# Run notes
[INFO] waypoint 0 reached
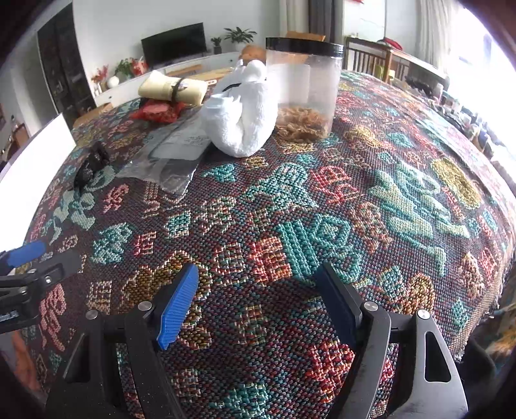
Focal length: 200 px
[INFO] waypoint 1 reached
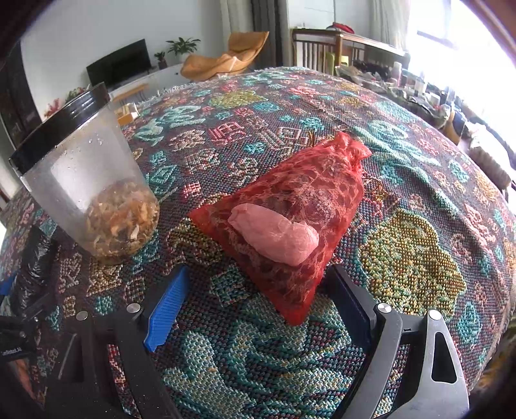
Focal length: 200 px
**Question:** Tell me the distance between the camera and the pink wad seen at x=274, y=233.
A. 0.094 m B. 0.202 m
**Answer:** A.

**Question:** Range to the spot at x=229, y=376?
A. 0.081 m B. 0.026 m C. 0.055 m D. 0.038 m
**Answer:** A.

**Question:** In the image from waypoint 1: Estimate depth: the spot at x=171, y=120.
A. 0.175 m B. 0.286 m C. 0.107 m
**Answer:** B.

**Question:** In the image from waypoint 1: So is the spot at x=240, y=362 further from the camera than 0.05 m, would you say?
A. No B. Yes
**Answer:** B.

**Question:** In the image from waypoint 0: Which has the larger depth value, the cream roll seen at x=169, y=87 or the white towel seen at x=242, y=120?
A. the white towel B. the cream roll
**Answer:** B.

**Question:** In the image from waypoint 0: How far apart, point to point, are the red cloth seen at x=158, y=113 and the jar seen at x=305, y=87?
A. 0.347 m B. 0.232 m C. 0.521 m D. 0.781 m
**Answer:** B.

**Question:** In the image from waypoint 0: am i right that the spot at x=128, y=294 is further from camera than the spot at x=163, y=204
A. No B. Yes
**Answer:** A.

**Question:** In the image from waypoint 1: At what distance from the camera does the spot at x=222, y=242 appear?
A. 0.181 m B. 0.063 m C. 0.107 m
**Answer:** C.

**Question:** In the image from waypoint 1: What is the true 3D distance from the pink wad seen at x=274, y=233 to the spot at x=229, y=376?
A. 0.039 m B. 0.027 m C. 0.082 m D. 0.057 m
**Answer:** C.

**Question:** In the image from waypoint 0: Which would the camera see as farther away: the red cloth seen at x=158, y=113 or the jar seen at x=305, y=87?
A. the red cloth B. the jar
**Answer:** A.

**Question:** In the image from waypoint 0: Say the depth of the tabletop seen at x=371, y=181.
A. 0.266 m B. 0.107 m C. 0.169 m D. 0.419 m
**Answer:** C.

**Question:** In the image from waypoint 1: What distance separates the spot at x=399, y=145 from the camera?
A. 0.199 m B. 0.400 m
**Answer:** A.

